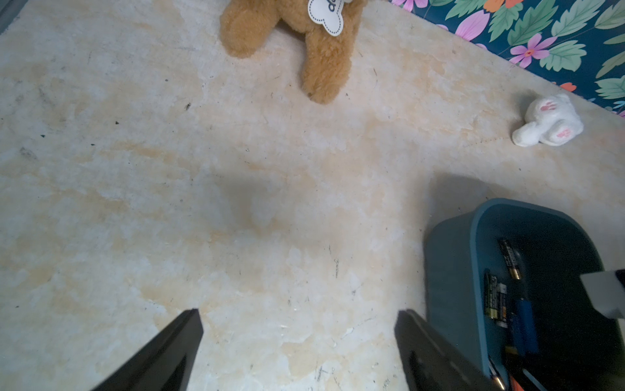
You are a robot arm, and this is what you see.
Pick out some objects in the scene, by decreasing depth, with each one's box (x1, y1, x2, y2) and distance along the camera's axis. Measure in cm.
1. white plush toy: [512, 94, 583, 147], 31.8 cm
2. black AA battery: [497, 239, 521, 280], 26.1 cm
3. black AA battery: [484, 269, 498, 319], 24.4 cm
4. dark teal plastic bin: [425, 198, 625, 376], 24.2 cm
5. black AA battery: [496, 283, 508, 328], 23.8 cm
6. brown teddy bear: [220, 0, 367, 104], 19.6 cm

